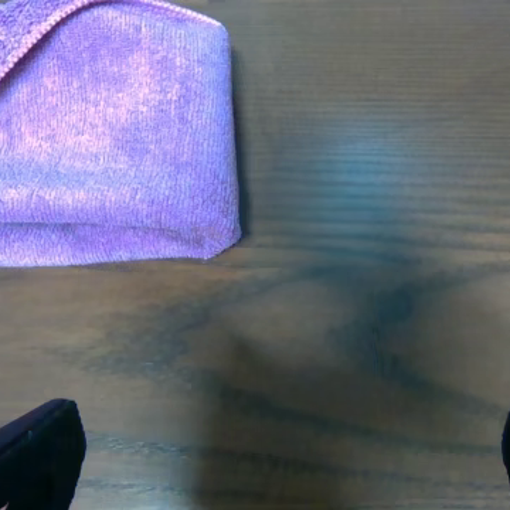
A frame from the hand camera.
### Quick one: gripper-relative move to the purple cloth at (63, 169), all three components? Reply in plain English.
0.095 metres to the left, 0.019 metres up and 0.122 metres forward, relative to the hand.

